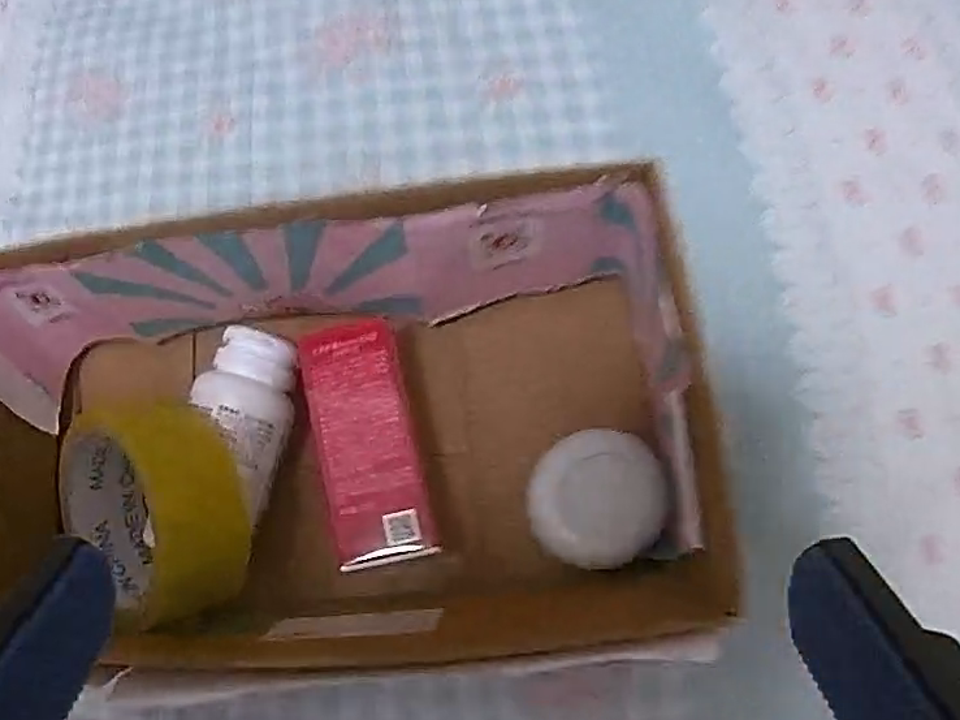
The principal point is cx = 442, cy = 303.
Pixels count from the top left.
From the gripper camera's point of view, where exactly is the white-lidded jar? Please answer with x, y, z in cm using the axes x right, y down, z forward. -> [6.1, 7.2, 30.2]
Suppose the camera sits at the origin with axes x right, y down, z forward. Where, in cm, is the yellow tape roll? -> [-10.6, 7.8, 27.8]
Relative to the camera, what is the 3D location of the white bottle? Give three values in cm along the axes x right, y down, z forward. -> [-8.4, 4.0, 33.4]
